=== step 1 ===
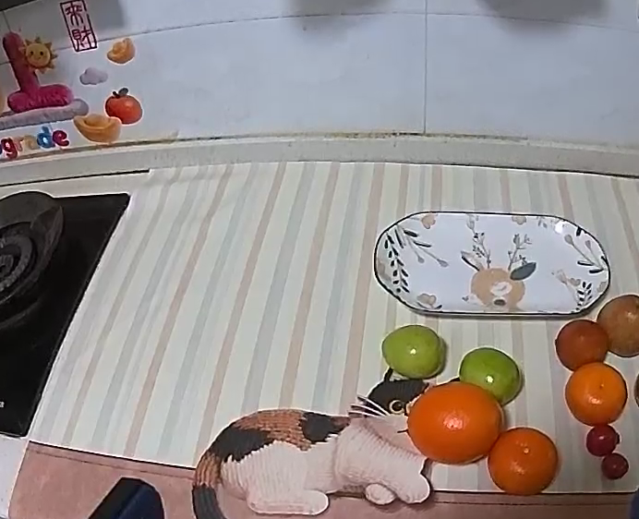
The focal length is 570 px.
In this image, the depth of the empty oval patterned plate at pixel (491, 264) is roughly 64.6 cm.
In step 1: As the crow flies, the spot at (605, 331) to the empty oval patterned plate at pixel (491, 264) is 16.4 cm.
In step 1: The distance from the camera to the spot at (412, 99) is 73.3 cm.
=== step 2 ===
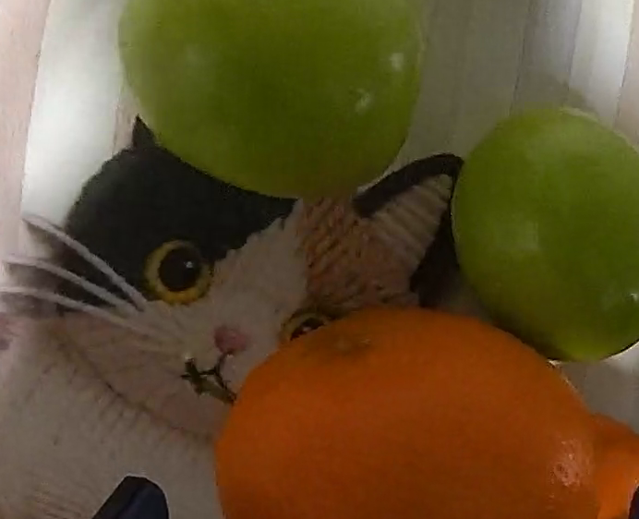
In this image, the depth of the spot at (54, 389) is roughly 13.4 cm.
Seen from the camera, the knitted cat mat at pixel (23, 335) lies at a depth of 12.9 cm.
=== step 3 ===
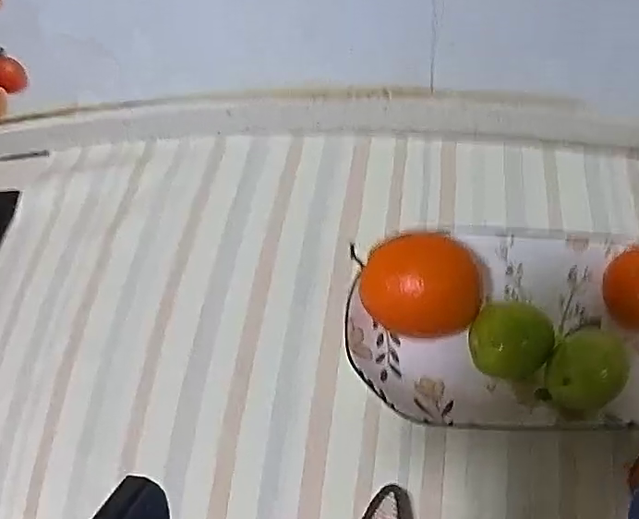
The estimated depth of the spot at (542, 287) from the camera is 41.0 cm.
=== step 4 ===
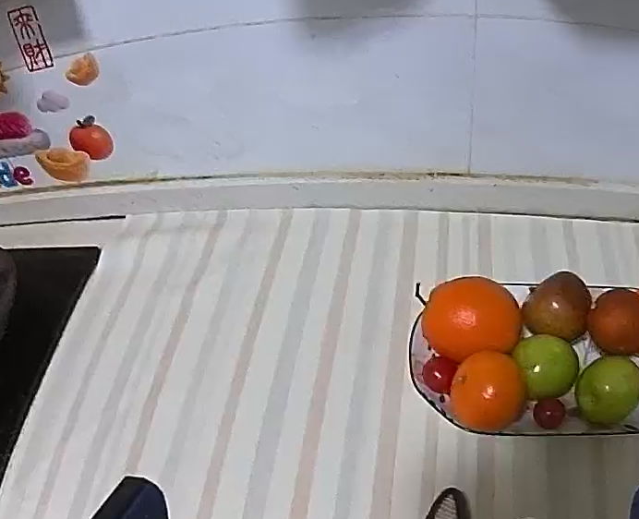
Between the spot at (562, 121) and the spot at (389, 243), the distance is 22.4 cm.
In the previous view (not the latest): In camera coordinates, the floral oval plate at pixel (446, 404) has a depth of 36.5 cm.
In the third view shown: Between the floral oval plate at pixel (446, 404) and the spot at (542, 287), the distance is 12.4 cm.
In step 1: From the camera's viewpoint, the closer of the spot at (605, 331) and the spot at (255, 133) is the spot at (605, 331).
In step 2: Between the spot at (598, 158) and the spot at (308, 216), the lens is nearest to the spot at (598, 158).
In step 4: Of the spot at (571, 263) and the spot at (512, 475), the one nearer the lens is the spot at (512, 475).
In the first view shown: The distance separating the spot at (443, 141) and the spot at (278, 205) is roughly 24.4 cm.
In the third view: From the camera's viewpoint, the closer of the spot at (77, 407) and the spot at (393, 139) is the spot at (77, 407).
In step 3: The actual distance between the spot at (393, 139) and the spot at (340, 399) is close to 25.8 cm.
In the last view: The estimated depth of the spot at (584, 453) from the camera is 40.5 cm.
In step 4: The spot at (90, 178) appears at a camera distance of 69.2 cm.
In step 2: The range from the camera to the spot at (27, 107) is 12.0 cm.
